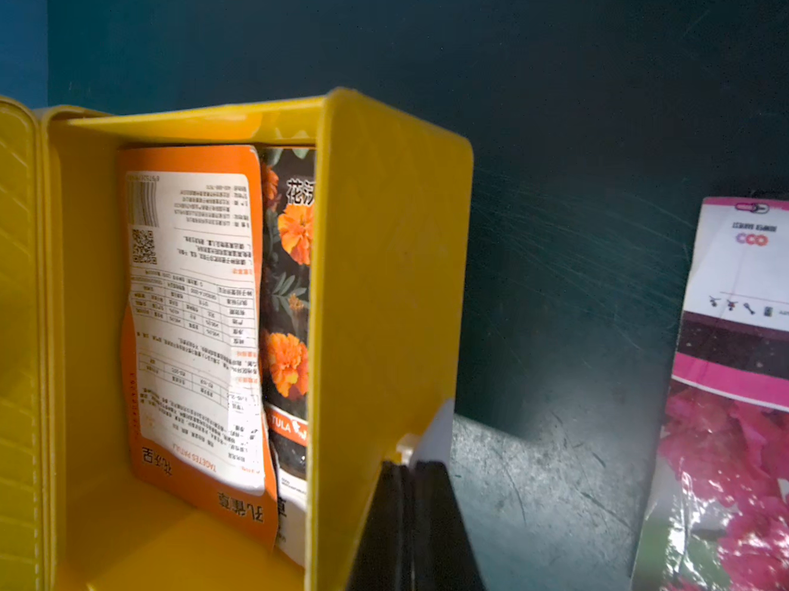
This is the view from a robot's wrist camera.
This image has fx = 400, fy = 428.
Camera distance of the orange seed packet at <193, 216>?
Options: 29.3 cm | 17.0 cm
17.0 cm

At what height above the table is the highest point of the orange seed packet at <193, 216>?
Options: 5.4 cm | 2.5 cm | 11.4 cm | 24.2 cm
11.4 cm

